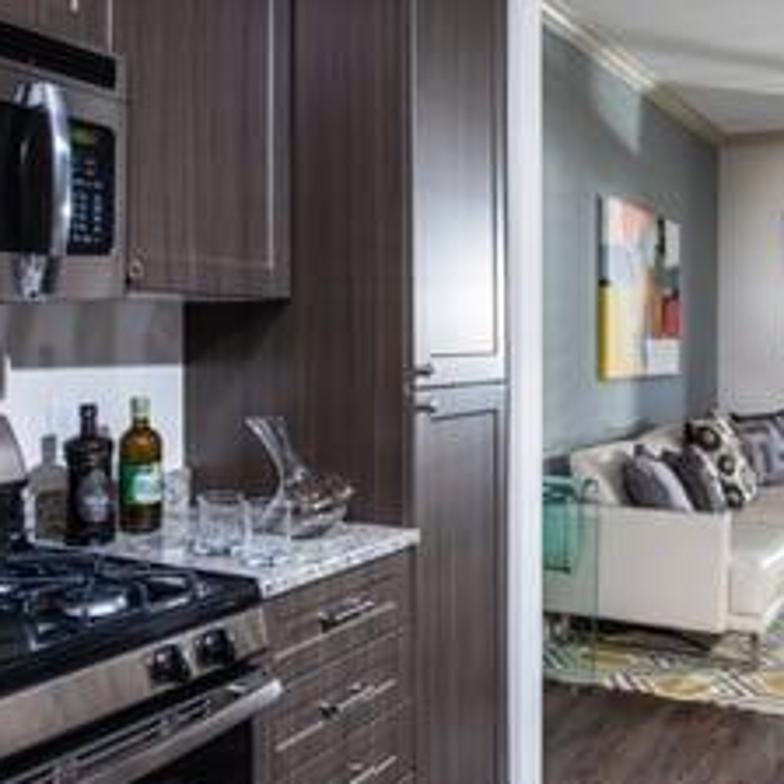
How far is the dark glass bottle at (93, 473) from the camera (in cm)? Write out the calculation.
Edge pixels: (89, 403), (91, 543)
Actual size ≈ 27.7 cm
Size in pixels = √((91 - 89)² + (543 - 403)²) = 140 px
Focal length ≈ 1020 px
Distance = focal length × actual size / size in pixels = 1020 × 27.7 / 140 = 201.8 cm
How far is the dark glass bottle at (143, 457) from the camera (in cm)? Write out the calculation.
Edge pixels: (140, 396), (140, 534)
Actual size ≈ 28.5 cm
Size in pixels = 534 - 396 = 138 px
Distance = focal length × actual size / size in pixels = 1020 × 28.5 / 138 = 210.7 cm
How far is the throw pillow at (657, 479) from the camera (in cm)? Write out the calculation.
Edge pixels: (622, 486), (684, 486)
Actual size ≈ 25.8 cm
Size in pixels = 684 - 622 = 62 px
Distance = focal length × actual size / size in pixels = 1020 × 25.8 / 62 = 424.5 cm
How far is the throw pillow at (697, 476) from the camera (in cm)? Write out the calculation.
Edge pixels: (679, 448), (719, 512)
Actual size ≈ 33.1 cm
Size in pixels = √((719 - 679)² + (512 - 448)²) = 75 px
Distance = focal length × actual size / size in pixels = 1020 × 33.1 / 75 = 450.2 cm
